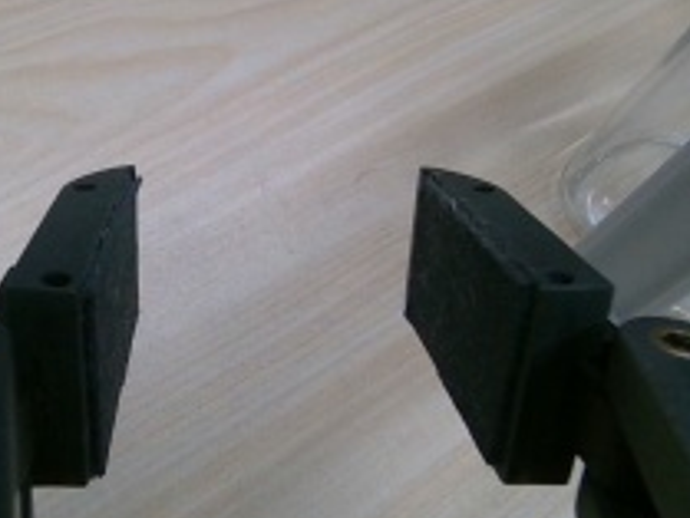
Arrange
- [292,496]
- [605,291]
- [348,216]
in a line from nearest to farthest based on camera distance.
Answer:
[605,291] → [292,496] → [348,216]

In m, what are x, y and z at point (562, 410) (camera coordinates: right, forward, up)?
(0.025, 0.090, -0.018)

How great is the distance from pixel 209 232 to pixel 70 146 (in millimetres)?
46

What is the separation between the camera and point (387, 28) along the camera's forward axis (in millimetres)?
248

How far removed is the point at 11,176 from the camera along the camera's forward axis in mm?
177

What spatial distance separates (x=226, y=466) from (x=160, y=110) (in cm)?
10.3

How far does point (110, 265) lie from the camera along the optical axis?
9.1 cm

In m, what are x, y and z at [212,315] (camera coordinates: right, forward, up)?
(-0.033, 0.175, -0.014)

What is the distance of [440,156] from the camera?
0.224 metres

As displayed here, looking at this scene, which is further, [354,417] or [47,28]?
[47,28]

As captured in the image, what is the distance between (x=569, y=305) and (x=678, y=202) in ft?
0.261

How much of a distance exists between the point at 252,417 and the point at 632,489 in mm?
101

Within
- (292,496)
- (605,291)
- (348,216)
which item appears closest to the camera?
(605,291)

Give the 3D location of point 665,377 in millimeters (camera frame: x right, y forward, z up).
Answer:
(30, 75, -11)

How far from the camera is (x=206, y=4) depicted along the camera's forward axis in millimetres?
230

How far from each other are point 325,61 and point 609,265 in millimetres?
111

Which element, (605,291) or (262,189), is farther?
(262,189)

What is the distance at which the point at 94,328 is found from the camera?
0.257 ft

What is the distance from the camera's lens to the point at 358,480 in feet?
0.542

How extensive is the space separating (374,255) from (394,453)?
0.053m

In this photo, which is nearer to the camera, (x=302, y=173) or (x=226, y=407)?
(x=226, y=407)

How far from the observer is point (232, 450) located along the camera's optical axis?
0.524 ft

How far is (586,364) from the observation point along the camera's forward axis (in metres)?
0.087
